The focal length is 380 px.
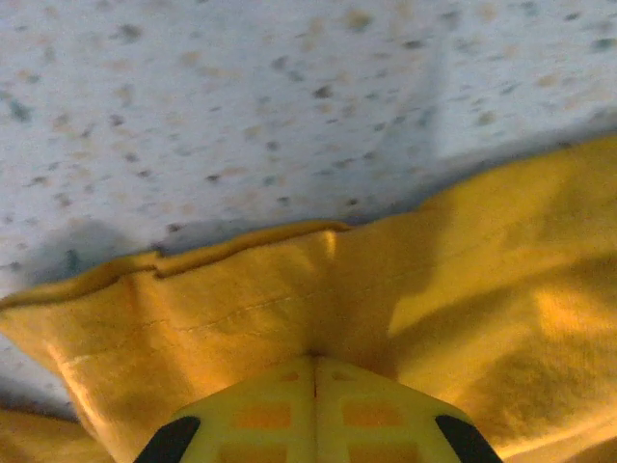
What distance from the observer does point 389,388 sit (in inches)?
2.86

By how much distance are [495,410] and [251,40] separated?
10.1cm

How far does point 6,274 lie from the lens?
87mm

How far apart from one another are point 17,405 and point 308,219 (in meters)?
0.10

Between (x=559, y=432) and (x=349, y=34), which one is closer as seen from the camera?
(x=349, y=34)

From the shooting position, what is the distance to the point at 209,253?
8.2cm

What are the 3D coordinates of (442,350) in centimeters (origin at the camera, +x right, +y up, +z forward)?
(3.1, -2.7, 8.9)

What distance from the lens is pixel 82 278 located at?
8.3 centimetres

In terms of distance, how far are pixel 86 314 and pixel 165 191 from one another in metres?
0.03

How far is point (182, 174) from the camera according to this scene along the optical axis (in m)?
0.08

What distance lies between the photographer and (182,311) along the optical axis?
8.5cm

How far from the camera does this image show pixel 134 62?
0.07 meters

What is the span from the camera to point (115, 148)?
75 mm

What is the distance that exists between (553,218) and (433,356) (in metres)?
0.04

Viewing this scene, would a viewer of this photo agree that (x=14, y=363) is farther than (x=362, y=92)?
Yes

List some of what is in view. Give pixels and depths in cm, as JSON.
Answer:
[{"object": "yellow cloth", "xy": [241, 299], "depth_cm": 8.4}]

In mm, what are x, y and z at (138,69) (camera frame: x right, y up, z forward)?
(-32, 31, 69)
